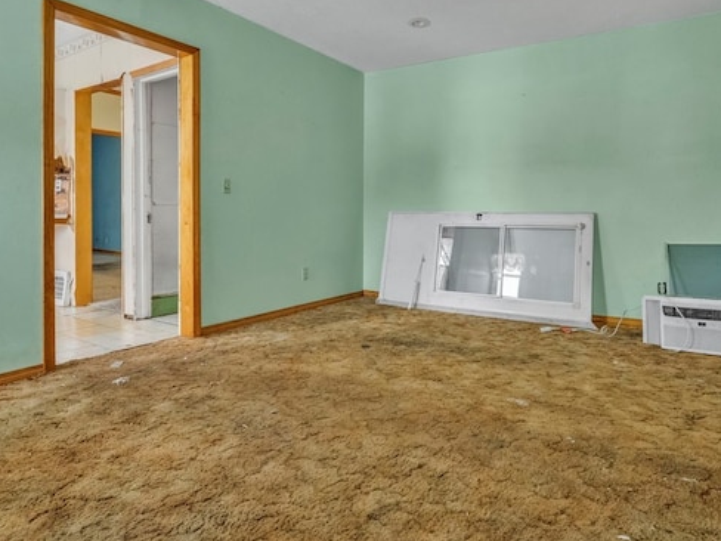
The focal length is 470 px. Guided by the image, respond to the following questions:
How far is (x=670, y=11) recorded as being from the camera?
10.8 ft

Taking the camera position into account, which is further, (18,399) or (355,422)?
(18,399)

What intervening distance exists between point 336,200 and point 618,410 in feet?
11.0

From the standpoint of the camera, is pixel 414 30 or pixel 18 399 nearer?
pixel 18 399

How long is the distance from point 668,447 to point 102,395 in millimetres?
2557

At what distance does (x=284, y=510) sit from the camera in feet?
4.75

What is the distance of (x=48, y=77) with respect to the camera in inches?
107

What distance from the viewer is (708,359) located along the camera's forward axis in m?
2.88

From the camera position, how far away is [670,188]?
3.55 m

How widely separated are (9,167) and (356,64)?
128 inches

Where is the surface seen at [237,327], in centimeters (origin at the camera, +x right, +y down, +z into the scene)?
(-98, 45, 389)

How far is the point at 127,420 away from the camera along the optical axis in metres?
2.16

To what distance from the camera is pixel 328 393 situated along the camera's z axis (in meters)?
2.40

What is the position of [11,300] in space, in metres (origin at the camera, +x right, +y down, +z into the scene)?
(-1.85, 0.16, 2.68)

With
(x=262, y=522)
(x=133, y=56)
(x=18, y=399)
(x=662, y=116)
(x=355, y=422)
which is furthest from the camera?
(x=133, y=56)

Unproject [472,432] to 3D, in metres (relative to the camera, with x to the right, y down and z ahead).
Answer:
(0.46, 0.66, 1.93)

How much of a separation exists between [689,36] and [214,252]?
4017 millimetres

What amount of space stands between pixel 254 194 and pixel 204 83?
2.99 feet

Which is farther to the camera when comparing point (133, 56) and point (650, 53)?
point (133, 56)

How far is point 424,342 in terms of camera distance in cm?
338

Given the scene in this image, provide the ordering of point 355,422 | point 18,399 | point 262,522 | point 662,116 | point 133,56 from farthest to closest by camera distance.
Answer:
point 133,56, point 662,116, point 18,399, point 355,422, point 262,522

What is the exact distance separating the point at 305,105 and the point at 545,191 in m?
2.34

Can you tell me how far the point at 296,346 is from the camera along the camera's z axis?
3.31m
